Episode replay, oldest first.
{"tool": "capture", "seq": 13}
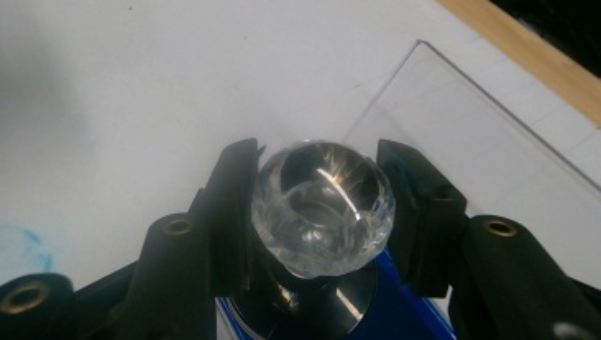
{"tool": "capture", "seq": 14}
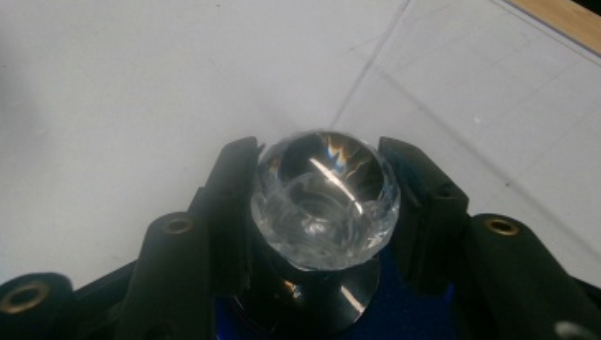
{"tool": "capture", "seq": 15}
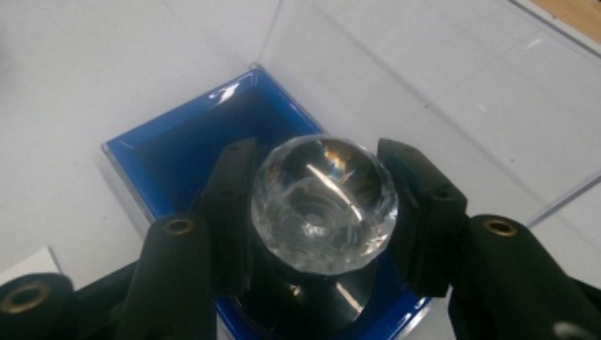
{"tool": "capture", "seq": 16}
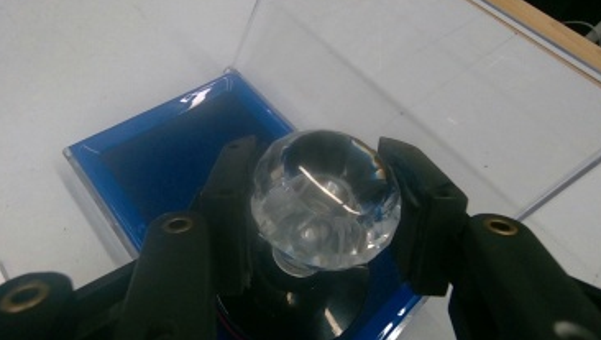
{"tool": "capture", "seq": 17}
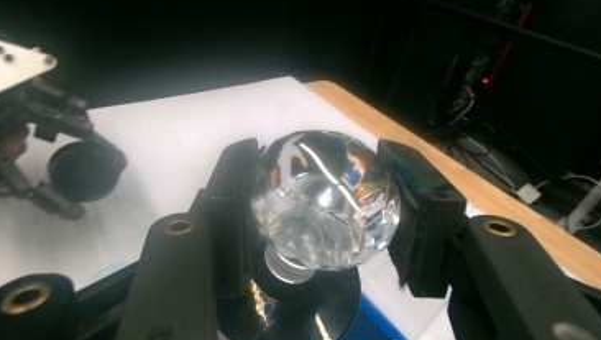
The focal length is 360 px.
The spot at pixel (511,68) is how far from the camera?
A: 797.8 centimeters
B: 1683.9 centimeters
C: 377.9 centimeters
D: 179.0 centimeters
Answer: D
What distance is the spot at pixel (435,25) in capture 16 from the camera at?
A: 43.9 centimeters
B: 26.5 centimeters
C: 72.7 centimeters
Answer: B
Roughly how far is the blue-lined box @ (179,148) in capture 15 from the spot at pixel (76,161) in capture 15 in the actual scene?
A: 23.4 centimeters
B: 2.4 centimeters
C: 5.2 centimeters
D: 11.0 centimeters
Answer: C
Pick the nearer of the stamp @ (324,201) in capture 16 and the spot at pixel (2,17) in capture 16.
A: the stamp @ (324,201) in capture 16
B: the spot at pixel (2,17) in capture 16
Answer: A
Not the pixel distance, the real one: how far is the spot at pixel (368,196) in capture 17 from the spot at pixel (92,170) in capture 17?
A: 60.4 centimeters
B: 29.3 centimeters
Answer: B
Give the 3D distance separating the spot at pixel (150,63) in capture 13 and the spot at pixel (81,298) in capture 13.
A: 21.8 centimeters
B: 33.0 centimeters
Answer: A
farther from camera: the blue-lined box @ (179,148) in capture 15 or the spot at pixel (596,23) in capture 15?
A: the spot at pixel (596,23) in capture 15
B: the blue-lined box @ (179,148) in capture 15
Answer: A
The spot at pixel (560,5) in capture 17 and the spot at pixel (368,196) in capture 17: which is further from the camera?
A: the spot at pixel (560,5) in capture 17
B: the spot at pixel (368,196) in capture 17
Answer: A
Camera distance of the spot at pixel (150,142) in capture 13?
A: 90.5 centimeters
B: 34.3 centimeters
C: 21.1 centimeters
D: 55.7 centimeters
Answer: C
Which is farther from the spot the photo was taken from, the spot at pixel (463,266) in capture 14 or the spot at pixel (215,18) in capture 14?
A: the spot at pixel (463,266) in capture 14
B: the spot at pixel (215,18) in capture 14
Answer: B
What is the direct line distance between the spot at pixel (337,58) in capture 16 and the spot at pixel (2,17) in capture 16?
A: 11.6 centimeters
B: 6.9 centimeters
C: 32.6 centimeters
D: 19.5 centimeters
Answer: D
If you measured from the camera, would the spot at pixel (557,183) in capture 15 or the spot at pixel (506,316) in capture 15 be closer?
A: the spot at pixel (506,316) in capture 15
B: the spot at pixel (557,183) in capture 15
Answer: A
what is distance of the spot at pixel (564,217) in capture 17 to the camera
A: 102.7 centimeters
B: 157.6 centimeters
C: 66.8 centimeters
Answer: B
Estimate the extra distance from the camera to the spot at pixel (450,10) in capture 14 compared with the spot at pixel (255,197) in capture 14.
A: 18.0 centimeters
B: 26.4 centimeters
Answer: A
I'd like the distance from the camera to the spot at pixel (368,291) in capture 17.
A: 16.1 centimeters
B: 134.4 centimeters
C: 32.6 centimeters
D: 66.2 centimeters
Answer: C
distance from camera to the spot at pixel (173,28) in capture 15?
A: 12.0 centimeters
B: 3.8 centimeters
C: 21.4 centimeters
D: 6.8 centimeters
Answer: C
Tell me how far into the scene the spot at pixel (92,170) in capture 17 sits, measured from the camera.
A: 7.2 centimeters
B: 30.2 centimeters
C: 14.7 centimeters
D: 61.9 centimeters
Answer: B
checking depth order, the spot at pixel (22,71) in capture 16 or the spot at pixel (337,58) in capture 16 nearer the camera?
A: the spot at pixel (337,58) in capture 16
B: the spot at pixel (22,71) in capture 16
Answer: B
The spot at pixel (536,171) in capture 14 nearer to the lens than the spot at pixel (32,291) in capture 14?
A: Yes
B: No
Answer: B
